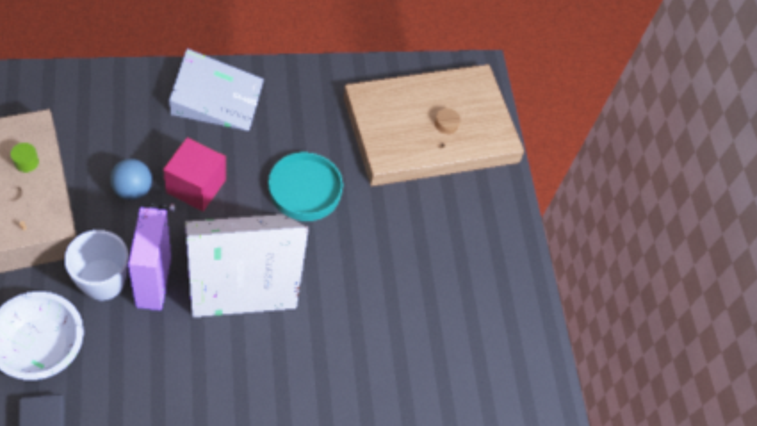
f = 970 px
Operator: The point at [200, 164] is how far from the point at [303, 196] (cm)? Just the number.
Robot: 11.0
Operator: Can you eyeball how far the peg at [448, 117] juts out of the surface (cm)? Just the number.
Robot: 1.2
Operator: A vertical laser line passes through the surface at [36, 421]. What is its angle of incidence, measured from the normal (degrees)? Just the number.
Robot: 0
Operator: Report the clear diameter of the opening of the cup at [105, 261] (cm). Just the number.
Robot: 5.1
